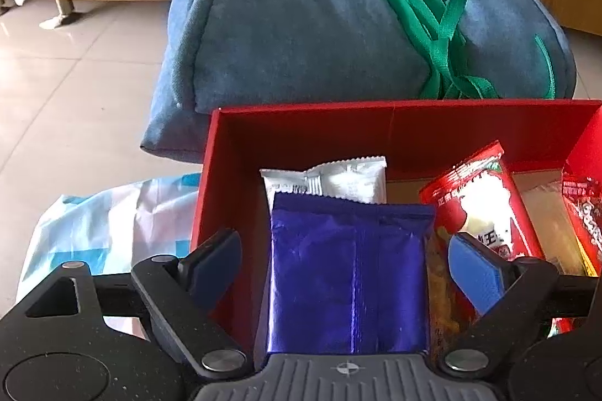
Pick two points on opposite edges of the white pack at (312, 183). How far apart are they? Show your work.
Real size ≈ 6.7 cm
Edges: (265, 186), (385, 179)
Size in the image = sqrt((385 - 265)^2 + (186 - 179)^2) = 120 px
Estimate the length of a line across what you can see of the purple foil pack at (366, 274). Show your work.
Real size ≈ 7.0 cm
Edges: (270, 272), (426, 276)
Size in the image = sqrt((426 - 270)^2 + (276 - 272)^2) = 156 px
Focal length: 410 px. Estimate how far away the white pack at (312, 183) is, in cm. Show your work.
Depth = focal length * real size / size in the image = 410 * 6.7 / 120 = 22.9 cm
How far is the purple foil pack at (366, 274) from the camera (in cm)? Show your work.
Depth = focal length * real size / size in the image = 410 * 7.0 / 156 = 18.4 cm
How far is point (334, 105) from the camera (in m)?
0.26
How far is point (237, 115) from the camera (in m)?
0.25
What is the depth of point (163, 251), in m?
0.26
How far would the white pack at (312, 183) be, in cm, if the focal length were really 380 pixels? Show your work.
Depth = focal length * real size / size in the image = 380 * 6.7 / 120 = 21.2 cm
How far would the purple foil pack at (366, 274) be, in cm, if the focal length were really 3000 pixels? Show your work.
Depth = focal length * real size / size in the image = 3000 * 7.0 / 156 = 134.6 cm
